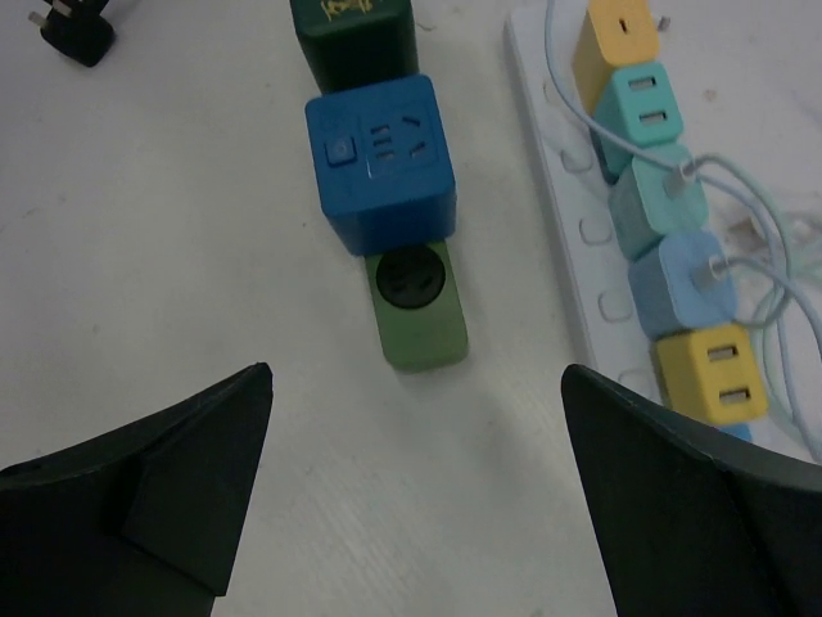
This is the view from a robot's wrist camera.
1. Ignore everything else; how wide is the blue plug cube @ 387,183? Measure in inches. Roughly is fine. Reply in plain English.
Looks like 2 inches.
